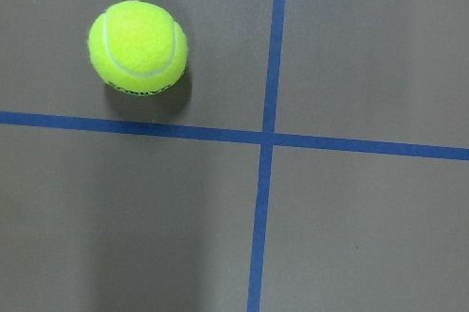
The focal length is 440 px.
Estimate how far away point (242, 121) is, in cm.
35.9
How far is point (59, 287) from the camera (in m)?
0.345
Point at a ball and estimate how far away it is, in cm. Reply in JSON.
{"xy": [137, 45], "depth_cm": 29.4}
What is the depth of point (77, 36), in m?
0.354
